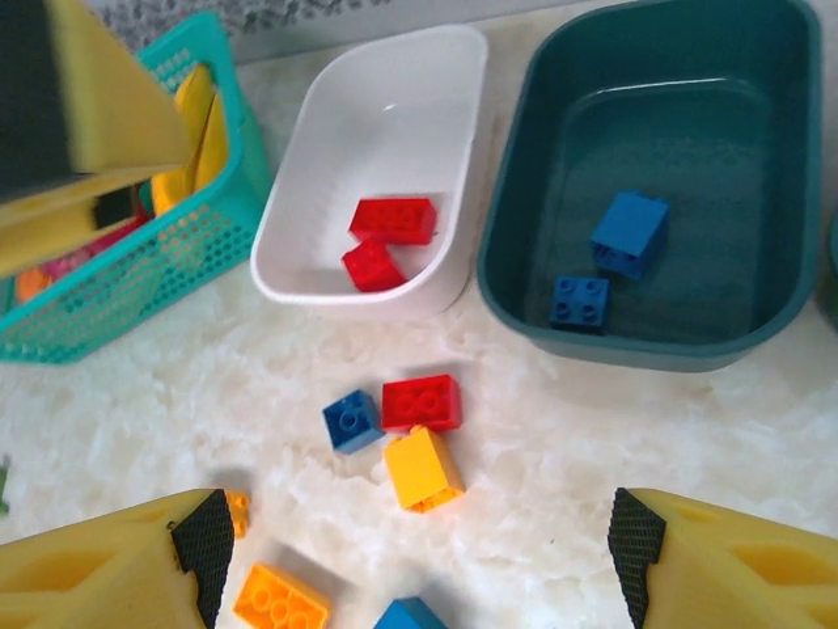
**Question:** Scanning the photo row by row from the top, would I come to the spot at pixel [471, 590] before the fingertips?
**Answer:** no

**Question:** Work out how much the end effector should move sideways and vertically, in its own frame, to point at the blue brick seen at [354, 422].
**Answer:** left: 44 millimetres, down: 145 millimetres

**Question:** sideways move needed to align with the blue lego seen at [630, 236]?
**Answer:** right: 126 millimetres

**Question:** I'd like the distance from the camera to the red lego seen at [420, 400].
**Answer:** 332 millimetres

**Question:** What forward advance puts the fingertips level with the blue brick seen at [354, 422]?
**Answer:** 219 millimetres

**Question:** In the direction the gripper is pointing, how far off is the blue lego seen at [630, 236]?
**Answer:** 228 millimetres

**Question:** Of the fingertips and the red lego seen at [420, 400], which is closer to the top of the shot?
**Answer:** the red lego seen at [420, 400]

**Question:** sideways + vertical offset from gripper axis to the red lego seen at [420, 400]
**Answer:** right: 1 millimetre, down: 119 millimetres

